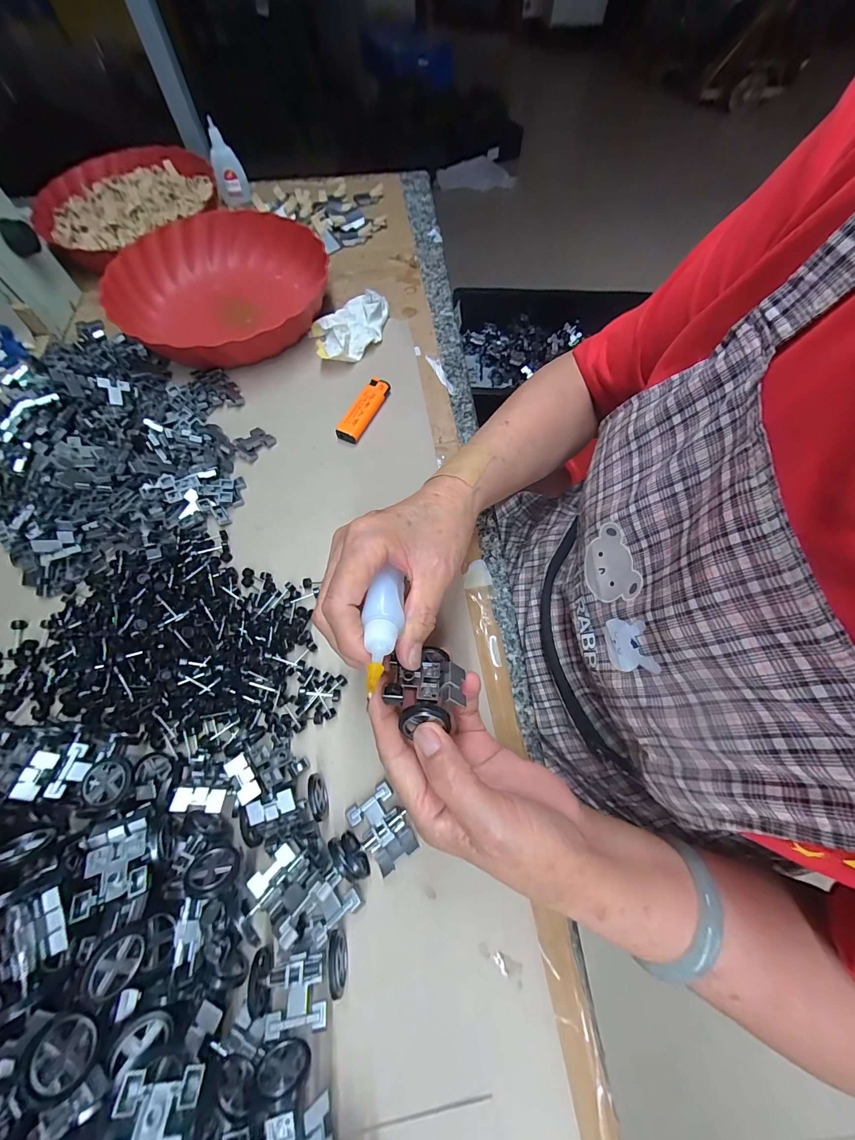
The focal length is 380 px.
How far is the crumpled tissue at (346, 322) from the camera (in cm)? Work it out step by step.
Opposite edges: (317, 353), (389, 310)
Physical size ≈ 9.8 cm
Size in the image = √((389 - 317)² + (353 - 310)²) = 84 px
Distance = focal length × physical size / size in the image = 380 × 9.8 / 84 = 44.3 cm
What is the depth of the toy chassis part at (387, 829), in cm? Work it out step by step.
Opposite edges: (349, 808), (395, 869)
Physical size ≈ 4.9 cm
Size in the image = √((395 - 349)² + (869 - 808)²) = 76 px
Distance = focal length × physical size / size in the image = 380 × 4.9 / 76 = 24.5 cm
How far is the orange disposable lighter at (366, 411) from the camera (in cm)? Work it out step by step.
Opposite edges: (384, 380), (343, 440)
Physical size ≈ 7.7 cm
Size in the image = √((384 - 343)² + (440 - 380)²) = 73 px
Distance = focal length × physical size / size in the image = 380 × 7.7 / 73 = 40.1 cm
